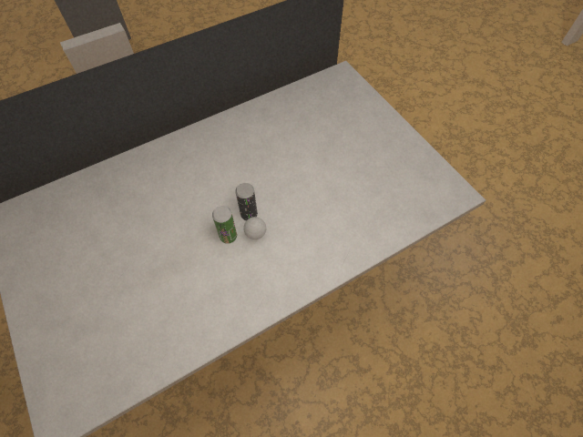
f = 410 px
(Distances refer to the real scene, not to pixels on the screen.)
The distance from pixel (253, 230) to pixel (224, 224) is 3.7 inches.
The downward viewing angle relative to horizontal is 59 deg.
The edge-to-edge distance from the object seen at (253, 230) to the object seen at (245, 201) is 0.5 inches.
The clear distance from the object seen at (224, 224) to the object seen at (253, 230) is 0.9 inches.
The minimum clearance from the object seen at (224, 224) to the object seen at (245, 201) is 1.7 inches.
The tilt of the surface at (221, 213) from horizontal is 0 deg.
